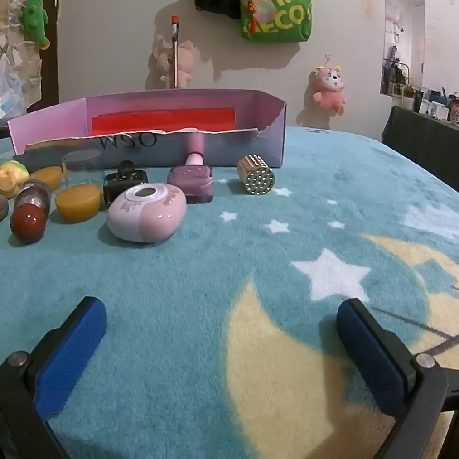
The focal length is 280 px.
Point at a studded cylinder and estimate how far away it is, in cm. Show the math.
Pixel: (256, 174)
Edge pixels: (245, 156), (266, 193)
Apparent size = sqrt((266 - 245)^2 + (193 - 156)^2) = 43 px
Actual size ≈ 3.6 cm
Distance from the camera = focal length * actual size / apparent size = 280 * 3.6 / 43 = 23.4 cm
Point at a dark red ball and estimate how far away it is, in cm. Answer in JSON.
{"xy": [28, 223], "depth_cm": 14.8}
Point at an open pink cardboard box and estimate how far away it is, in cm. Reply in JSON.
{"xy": [148, 142], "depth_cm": 25.4}
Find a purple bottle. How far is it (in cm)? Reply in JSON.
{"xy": [191, 182], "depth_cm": 20.2}
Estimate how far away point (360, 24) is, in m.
1.028
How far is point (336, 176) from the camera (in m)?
0.268
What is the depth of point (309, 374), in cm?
8.8
